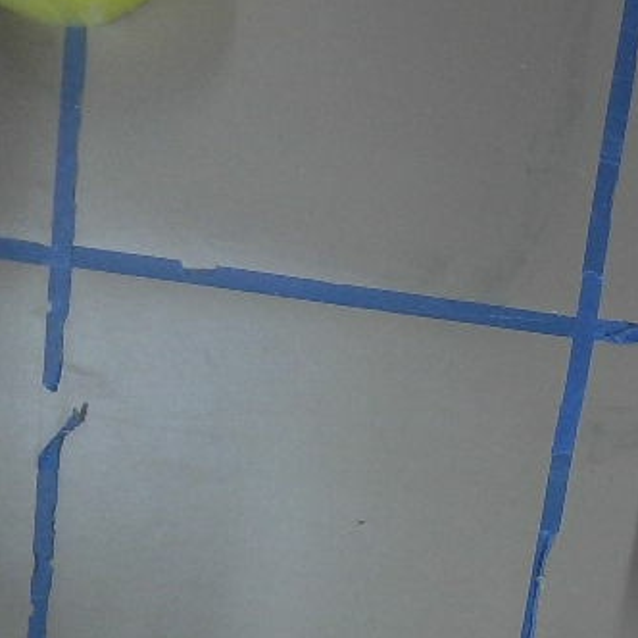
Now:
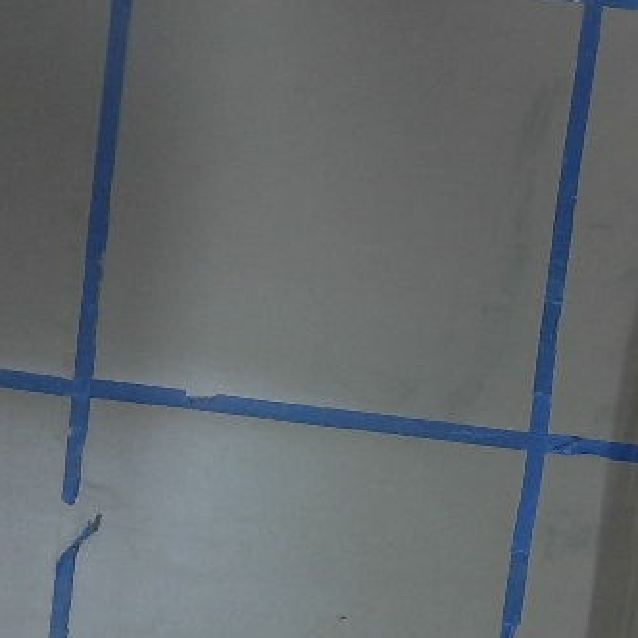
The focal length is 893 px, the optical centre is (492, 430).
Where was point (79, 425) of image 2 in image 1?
[60, 300]
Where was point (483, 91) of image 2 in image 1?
out of view
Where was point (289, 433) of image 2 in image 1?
[300, 312]
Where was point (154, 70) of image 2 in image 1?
out of view
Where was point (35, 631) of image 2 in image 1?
[18, 531]
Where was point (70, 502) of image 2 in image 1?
[51, 388]
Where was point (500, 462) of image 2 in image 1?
[542, 350]
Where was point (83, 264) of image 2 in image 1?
[58, 107]
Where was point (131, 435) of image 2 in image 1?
[119, 312]
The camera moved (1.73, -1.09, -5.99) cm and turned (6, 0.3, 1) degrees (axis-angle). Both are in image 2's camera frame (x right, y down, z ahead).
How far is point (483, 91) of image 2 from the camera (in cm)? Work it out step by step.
Match in image 1: out of view, so can't triangulate
Depth ≈ 46.9 cm
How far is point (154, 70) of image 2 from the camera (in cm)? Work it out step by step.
Match in image 1: out of view, so can't triangulate
Depth ≈ 46.3 cm
